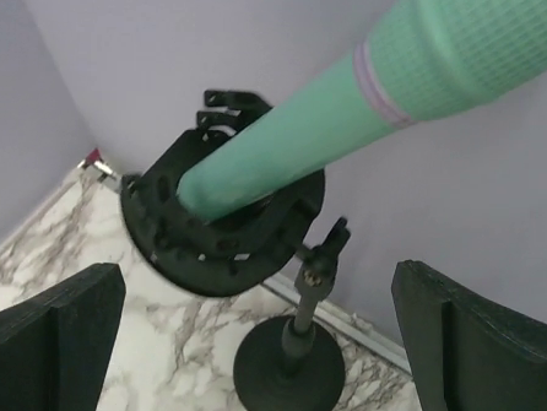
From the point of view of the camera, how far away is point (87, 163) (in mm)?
606

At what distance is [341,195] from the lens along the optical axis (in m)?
0.386

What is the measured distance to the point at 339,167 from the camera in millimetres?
362

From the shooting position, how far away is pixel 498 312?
9.7 centimetres

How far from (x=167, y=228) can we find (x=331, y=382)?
1.028 ft

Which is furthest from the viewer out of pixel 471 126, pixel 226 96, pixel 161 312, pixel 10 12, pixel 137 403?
pixel 161 312

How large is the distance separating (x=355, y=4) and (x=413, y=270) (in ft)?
0.574

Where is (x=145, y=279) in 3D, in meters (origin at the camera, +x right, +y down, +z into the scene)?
(-0.139, 0.080, 0.523)

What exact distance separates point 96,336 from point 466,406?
0.300 feet

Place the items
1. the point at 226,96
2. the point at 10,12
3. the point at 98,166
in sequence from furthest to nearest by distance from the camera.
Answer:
1. the point at 98,166
2. the point at 10,12
3. the point at 226,96

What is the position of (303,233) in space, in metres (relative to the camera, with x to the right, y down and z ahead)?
(0.016, 0.015, 0.252)

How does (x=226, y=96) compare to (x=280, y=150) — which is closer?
(x=280, y=150)

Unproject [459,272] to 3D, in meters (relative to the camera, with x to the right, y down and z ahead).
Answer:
(0.145, 0.052, 0.372)

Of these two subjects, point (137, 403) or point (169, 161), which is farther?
point (137, 403)

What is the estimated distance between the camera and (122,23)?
38.2 cm

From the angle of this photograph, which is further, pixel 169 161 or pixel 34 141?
pixel 34 141

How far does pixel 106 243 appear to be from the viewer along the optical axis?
543 mm

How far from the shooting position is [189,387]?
1.537 ft

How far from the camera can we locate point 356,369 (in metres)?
0.481

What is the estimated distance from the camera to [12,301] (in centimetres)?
50.6

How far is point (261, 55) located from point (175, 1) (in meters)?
0.071

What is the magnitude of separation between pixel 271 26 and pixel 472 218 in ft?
0.594

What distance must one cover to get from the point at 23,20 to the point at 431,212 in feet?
1.298
